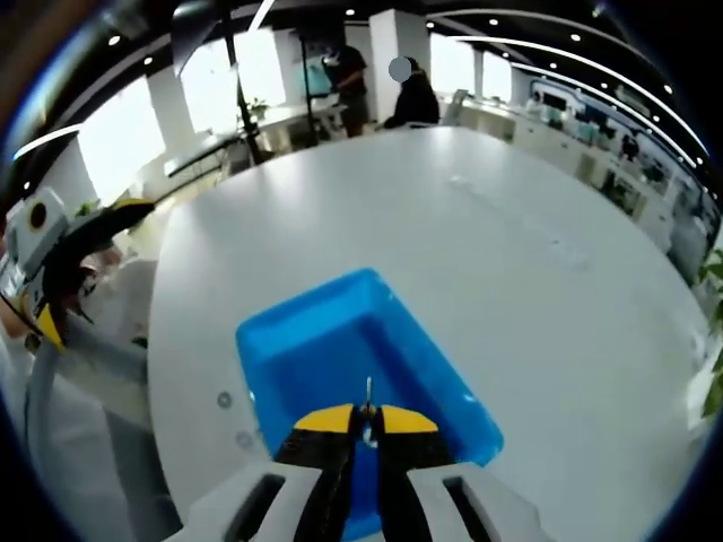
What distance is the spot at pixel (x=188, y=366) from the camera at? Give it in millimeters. 198 millimeters.
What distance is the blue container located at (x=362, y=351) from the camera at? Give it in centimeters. 20.3 centimeters.
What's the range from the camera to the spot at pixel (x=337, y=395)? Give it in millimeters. 178 millimeters.
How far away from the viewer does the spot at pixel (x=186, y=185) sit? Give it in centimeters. 296.6 centimeters.
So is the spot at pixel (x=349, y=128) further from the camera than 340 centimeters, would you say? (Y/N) N.
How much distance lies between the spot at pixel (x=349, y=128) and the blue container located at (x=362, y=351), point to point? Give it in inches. 98.0 inches.
